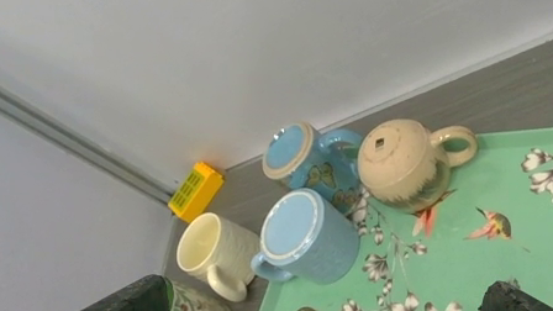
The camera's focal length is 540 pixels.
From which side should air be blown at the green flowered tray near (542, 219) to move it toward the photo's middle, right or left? right
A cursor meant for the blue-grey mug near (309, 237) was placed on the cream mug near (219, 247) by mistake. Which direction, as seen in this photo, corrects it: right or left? right
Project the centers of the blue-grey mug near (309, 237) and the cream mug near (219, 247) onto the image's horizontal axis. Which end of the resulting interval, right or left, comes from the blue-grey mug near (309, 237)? right
